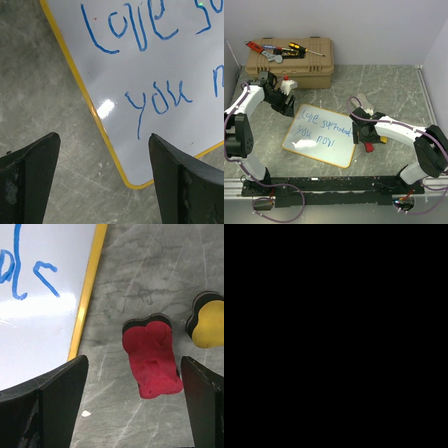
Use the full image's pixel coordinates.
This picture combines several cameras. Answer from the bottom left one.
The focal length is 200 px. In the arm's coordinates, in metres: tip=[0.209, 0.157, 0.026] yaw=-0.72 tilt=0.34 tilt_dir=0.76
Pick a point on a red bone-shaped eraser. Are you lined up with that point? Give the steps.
Red bone-shaped eraser: pixel (153, 355)
Going straight down, the gripper lands at: (134, 360)
Error right in the picture ~ 0.014 m
Error up in the picture ~ 0.007 m
Picture right, in the arm's axes = (cos(yaw), sin(yaw)) = (cos(-0.72), sin(-0.72)) = (0.752, -0.659)
Picture up, in the arm's axes = (-sin(yaw), cos(yaw)) = (0.659, 0.752)
Move = error right * picture right + error up * picture up = 0.014 * (0.752, -0.659) + 0.007 * (0.659, 0.752) = (0.015, -0.004) m
Target = tip + move = (0.209, 0.157) + (0.015, -0.004) = (0.224, 0.153) m
Length of the move = sqrt(0.015**2 + (-0.004)**2) = 0.016 m
Lined up (within 0.02 m)? 0.016 < 0.02, so yes
